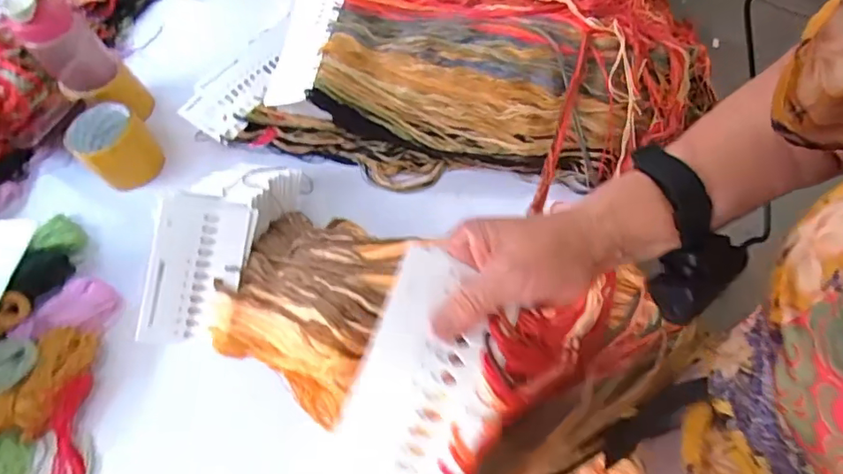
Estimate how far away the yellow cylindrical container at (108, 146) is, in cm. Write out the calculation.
Edge pixels: (79, 113), (156, 177)
Real span ≈ 12.8 cm
Span in pixels = √((156 − 79)² + (177 − 113)²) = 100 px
Focal length ≈ 530 px
Distance = focal length × real span ÷ span in pixels = 530 × 12.8 ÷ 100 = 67.8 cm
